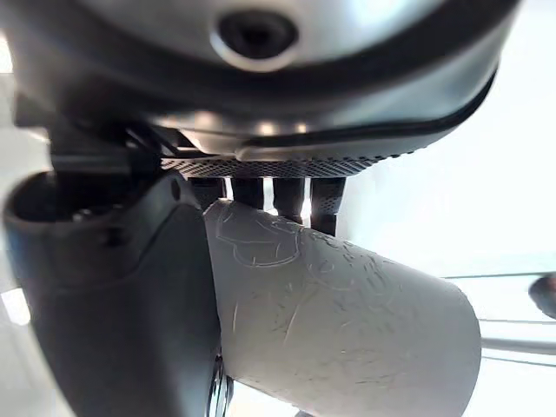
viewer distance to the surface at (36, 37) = 4.0 centimetres
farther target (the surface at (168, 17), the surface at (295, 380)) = The surface at (295, 380)
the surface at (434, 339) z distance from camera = 8.6 centimetres
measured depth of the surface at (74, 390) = 5.4 centimetres
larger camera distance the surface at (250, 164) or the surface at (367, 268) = The surface at (367, 268)
